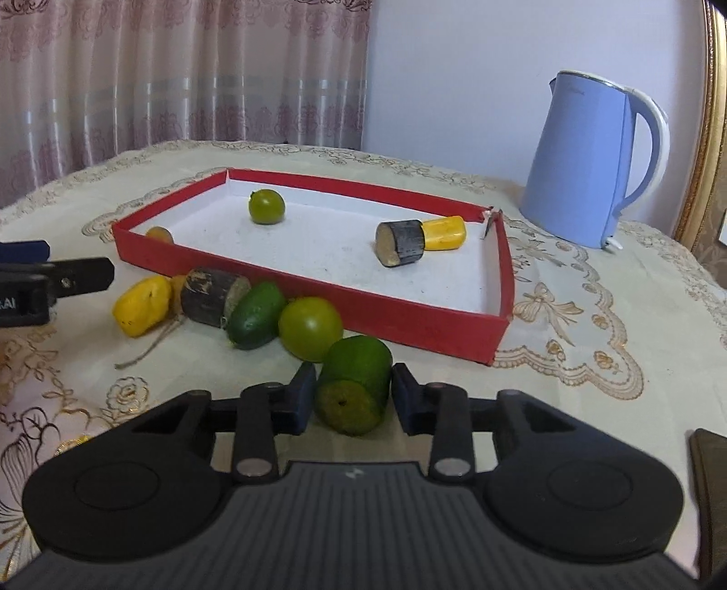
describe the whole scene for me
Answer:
A black gripper is closing around a green cylindrical piece of produce, with more green, yellow and dark pieces lined up next to it. Behind them is a shallow tray with red sides and a white base holding a few similar pieces. A blue pitcher with a pale handle stands to the right, and a curtain hangs at the back left.
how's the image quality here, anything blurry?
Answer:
It's indoor light and a bit soft overall, but the main objects are clear enough to make out.
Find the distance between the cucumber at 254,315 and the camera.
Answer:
18.0 cm
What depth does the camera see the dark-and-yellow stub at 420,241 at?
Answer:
26.5 cm
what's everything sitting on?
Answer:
A table covered with a pale cloth that has a floral and scroll pattern.
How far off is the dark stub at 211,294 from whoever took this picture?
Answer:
18.3 cm
